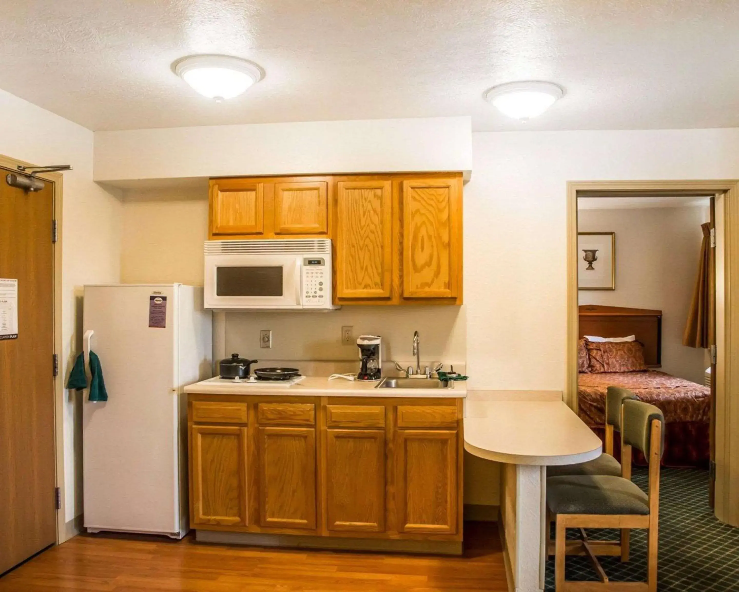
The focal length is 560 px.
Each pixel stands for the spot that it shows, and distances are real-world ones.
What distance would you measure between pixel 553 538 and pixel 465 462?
656 millimetres

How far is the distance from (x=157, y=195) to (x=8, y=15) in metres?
1.74

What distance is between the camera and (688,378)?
244 inches

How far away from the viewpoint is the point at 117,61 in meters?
2.47

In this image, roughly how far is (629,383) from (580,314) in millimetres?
1384

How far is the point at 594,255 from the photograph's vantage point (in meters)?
6.34

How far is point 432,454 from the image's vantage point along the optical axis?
3.01 m

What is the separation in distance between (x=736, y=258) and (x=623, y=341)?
281cm

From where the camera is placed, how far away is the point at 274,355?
12.0 feet

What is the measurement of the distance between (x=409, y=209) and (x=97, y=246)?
197 cm

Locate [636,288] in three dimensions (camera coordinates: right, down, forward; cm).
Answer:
(298, -8, 630)

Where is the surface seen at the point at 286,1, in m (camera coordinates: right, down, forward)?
(-0.29, -1.02, 1.97)

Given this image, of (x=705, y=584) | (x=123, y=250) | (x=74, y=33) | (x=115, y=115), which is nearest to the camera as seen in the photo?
(x=74, y=33)

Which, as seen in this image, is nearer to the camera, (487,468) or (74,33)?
(74,33)

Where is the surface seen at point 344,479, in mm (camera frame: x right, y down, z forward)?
(-134, 992, 3062)

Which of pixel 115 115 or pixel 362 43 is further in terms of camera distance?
pixel 115 115

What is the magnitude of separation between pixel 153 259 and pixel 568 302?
106 inches

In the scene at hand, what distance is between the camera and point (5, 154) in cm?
282

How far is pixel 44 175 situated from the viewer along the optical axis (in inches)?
121

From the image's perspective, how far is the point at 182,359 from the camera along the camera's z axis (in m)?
3.25

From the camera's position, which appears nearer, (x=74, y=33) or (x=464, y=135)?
(x=74, y=33)

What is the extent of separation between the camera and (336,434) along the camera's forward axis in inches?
120

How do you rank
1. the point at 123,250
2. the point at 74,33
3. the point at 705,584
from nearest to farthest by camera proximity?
the point at 74,33 < the point at 705,584 < the point at 123,250
